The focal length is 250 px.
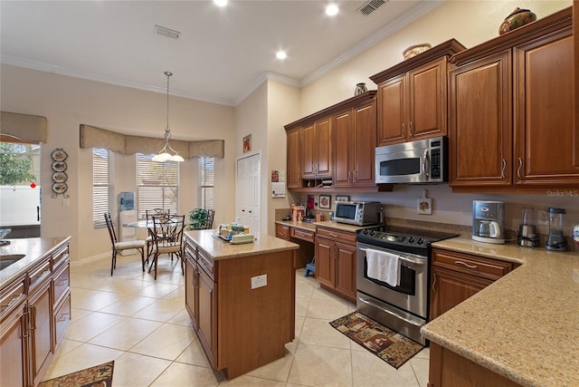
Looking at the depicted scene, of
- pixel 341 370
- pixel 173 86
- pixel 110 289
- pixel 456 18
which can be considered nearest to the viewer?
pixel 341 370

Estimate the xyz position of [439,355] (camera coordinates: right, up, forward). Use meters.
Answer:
(0.50, -0.54, 0.85)

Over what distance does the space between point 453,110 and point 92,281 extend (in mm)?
5046

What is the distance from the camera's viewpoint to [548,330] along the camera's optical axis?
2.68ft

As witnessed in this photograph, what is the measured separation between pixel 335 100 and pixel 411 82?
62.2 inches

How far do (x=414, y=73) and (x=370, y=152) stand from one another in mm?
934

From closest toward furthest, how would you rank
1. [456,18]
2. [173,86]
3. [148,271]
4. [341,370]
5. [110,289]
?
[341,370] → [456,18] → [110,289] → [148,271] → [173,86]

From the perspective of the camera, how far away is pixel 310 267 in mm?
3924

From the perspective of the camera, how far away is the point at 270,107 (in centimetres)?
442

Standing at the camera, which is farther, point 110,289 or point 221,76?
point 221,76

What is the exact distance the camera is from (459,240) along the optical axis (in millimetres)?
2309

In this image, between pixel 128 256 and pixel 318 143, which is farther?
pixel 128 256

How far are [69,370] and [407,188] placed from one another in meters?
3.57

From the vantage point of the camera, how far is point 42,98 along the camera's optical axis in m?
4.09

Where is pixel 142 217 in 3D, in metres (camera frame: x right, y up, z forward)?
(-3.26, -0.52, 5.62)

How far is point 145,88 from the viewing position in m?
4.86

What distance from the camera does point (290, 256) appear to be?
2.05 metres

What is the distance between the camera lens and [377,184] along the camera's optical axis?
301cm

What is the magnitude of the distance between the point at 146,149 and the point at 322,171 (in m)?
4.00

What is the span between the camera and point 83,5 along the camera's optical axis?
2.82m

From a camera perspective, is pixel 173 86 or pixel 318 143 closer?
pixel 318 143

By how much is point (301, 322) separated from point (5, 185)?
5.31 meters

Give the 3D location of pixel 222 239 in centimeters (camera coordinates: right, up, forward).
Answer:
(-59, -41, 223)
